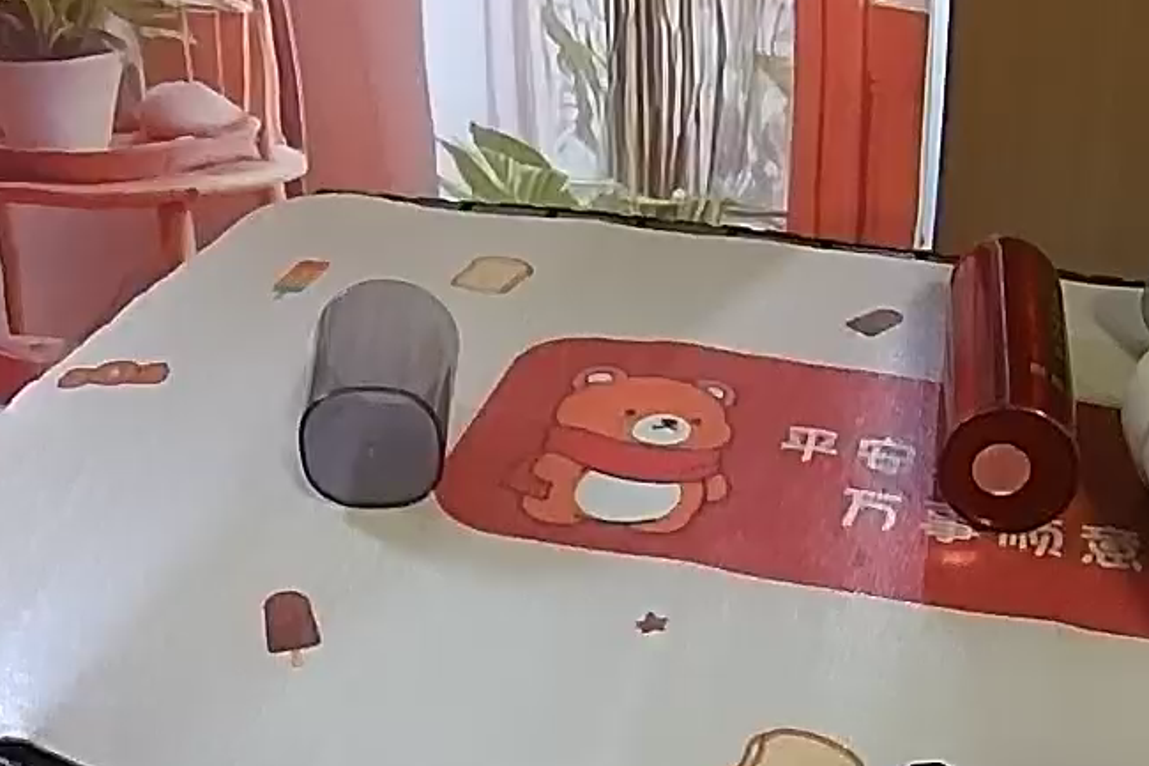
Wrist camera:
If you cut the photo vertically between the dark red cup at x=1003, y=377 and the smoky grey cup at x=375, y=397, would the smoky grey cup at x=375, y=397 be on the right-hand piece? no
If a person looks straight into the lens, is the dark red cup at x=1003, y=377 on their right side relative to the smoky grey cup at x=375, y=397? no
